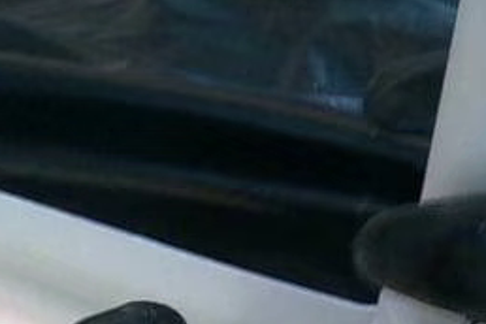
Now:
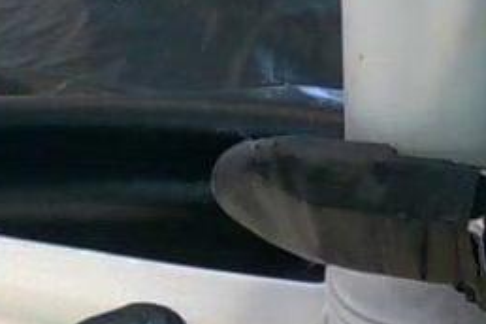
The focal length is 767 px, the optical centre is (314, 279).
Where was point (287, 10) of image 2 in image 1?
[342, 18]
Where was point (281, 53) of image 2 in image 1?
[334, 58]
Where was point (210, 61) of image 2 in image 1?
[263, 56]
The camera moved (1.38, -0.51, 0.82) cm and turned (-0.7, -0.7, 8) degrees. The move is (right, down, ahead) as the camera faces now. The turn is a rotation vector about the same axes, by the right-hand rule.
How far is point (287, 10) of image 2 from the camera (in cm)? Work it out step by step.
Same point in image 1: (342, 18)
Lens distortion: small
Corrected for the turn = (342, 18) rotated by (0.7, 0.7, -8) degrees = (314, 5)
Shift in x = 314 - 287 = 27 px
Pixels from centre = 314 - 314 = 0 px
Depth = (focal length * move right - pixels from centre * move ahead) / shift = (767 * 1.38 - 0 * 0.82) / 27 = (1058.46 - 0) / 27 = 1058.46 / 27 = 39.2 cm
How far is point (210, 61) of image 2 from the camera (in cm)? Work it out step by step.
Same point in image 1: (263, 56)
Lens distortion: small
Corrected for the turn = (263, 56) rotated by (0.7, 0.7, -8) degrees = (241, 55)
Shift in x = 241 - 210 = 31 px
Pixels from centre = 241 - 314 = -73 px
Depth = (focal length * move right - pixels from centre * move ahead) / shift = (767 * 1.38 - (-73) * 0.82) / 31 = (1058.46 - (-59.86)) / 31 = 1118.32 / 31 = 36.1 cm
